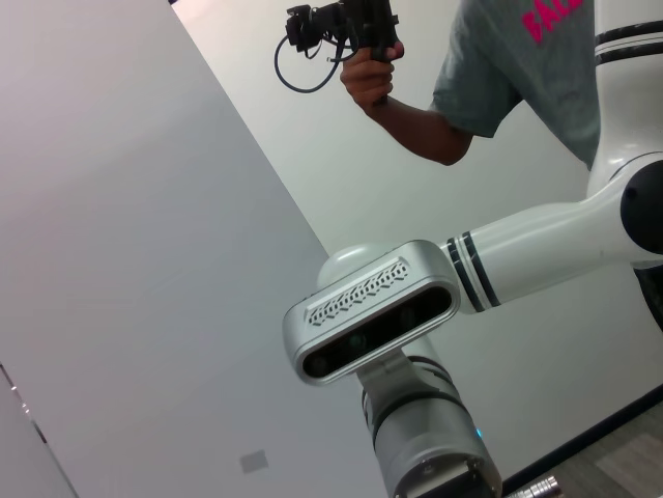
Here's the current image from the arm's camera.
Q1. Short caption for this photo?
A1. Robot arm with camera, person behind

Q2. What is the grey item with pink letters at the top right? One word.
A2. Shirt

Q3. Of the two, point column 588, row 368 and point column 62, row 481, which is closest to the camera? Tell me briefly.
A3. Point column 62, row 481, it seems.

Q4. The person seen at column 497, row 74 or point column 546, row 324: which one is farther away from the camera? Tell me briefly.
A4. I think point column 546, row 324.

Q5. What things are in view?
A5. A white robot arm with a silver camera, a person in a grey shirt holding a black device, and pale walls.

Q6. Straight-line distance, point column 241, row 413 to the person seen at column 497, row 74? Tell me briefly.
A6. Best guess: 0.55 m.

